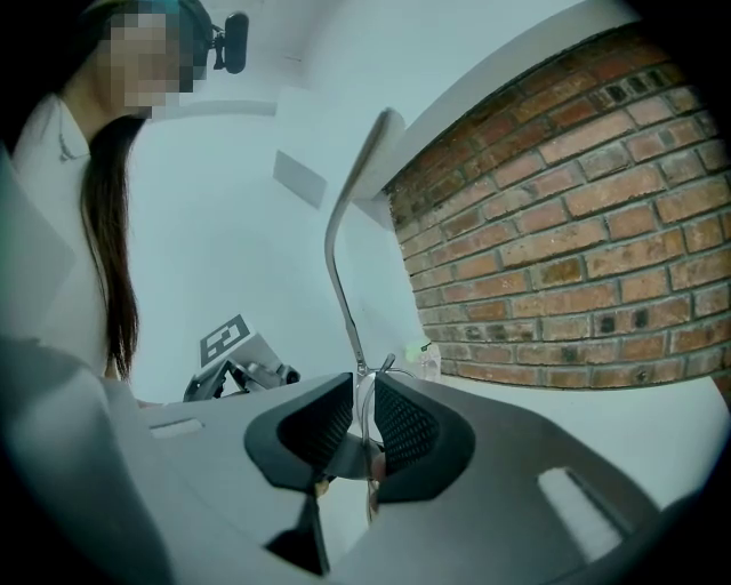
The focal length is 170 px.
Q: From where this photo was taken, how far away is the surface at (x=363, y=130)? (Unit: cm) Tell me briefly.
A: The estimated depth of the surface at (x=363, y=130) from the camera is 38.4 cm.
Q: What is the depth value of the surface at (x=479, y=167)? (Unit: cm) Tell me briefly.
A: Relative to the camera, the surface at (x=479, y=167) sits at a depth of 32.6 cm.
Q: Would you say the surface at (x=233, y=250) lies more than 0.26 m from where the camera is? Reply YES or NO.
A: YES
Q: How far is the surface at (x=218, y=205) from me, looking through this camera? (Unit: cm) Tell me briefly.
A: Along the camera's viewing axis, the surface at (x=218, y=205) is 44.5 cm out.
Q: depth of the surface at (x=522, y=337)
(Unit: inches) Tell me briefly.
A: The camera is separated from the surface at (x=522, y=337) by 12.4 in.
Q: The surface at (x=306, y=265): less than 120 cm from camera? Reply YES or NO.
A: YES
